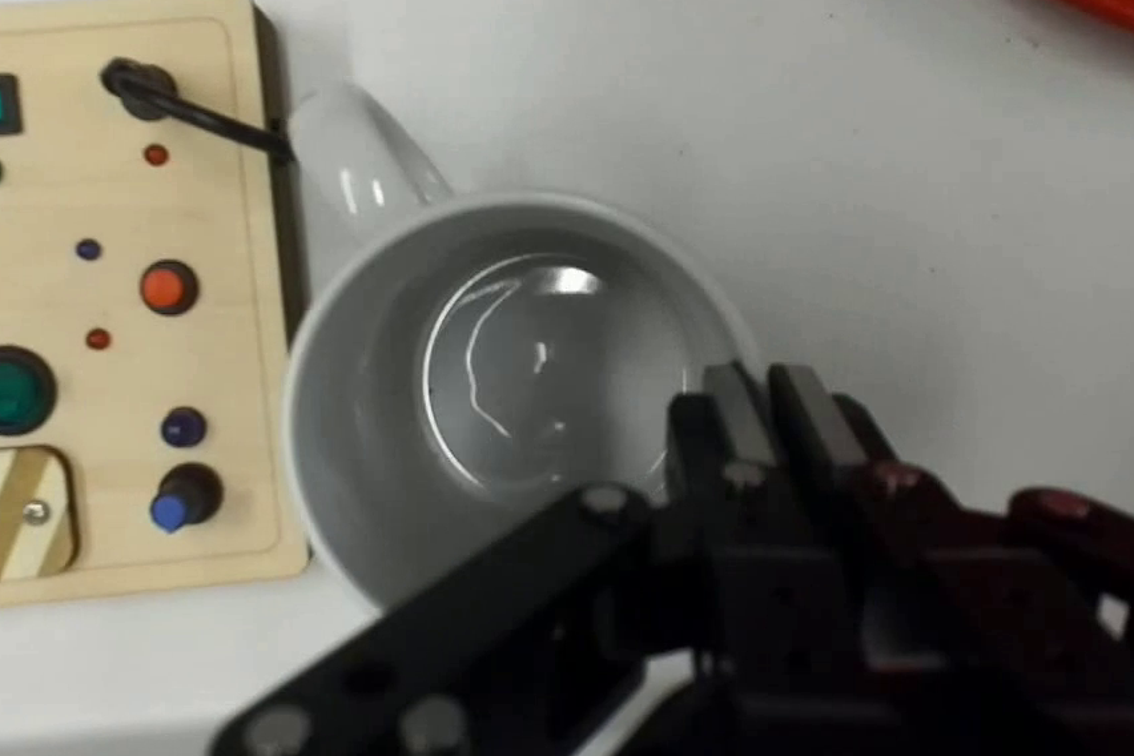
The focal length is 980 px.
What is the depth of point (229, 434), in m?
0.258
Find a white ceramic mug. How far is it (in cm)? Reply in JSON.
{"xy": [514, 325], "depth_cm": 22.5}
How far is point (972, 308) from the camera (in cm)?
28.5
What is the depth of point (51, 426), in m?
0.255
